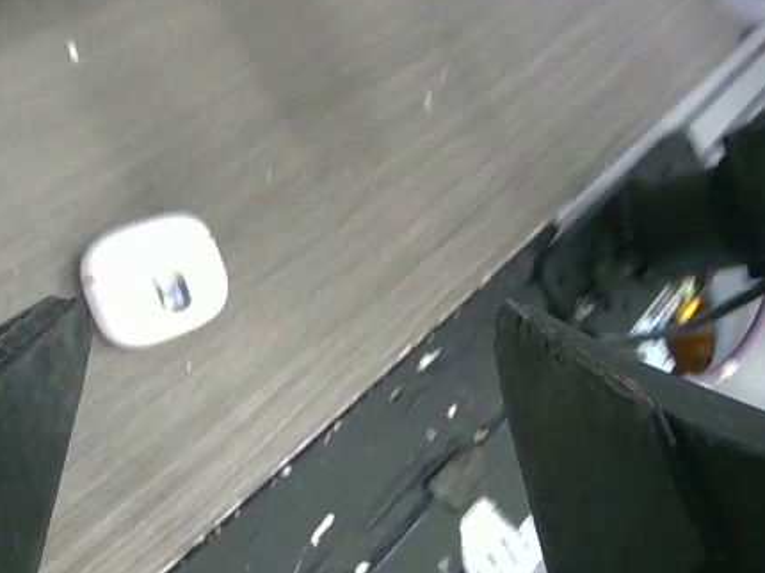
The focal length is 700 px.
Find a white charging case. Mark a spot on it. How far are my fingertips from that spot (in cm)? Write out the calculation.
Where the fingertips would meet: at (292, 322), depth ~ 14.9 cm
White charging case: at (153, 276), depth ~ 25.5 cm
Forward = object depth - fingertip depth = 25.5 - 14.9 = 10.6 cm
Right of the fingertips ~ -5.3 cm
Down from the fingertips ~ -0.4 cm
Total distance = sqrt(forward**2 + right**2 + down**2) = sqrt(10.6**2 + (-5.3)**2 + (-0.4)**2) = 11.9 cm
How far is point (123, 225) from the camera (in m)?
0.276
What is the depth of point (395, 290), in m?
0.338
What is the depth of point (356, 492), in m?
0.305
